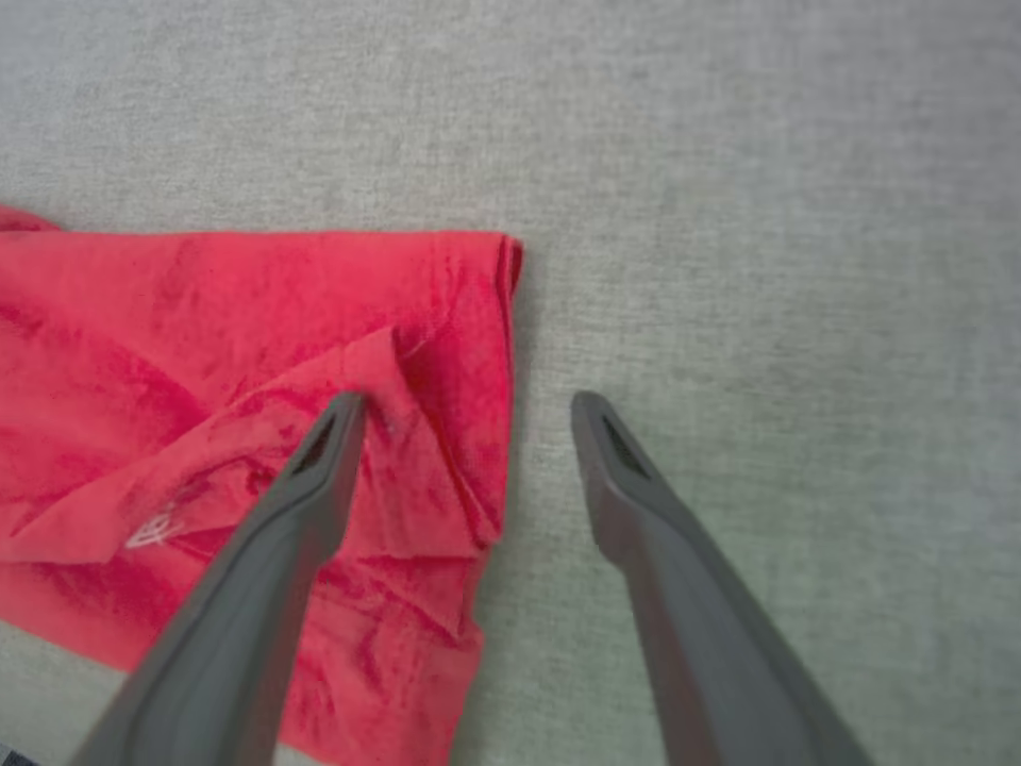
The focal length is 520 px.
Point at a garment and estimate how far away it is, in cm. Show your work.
Position in the image: (59, 386)
Edge pixels: (122, 668), (151, 235)
Size in pixels = sqrt((151 - 122)^2 + (668 - 235)^2) = 434 px
Actual size: about 12.2 cm
Distance from the camera = focal length * actual size / size in pixels = 520 * 12.2 / 434 = 14.6 cm
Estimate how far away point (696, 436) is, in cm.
11.0
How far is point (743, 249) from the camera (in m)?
0.111
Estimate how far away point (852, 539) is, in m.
0.102
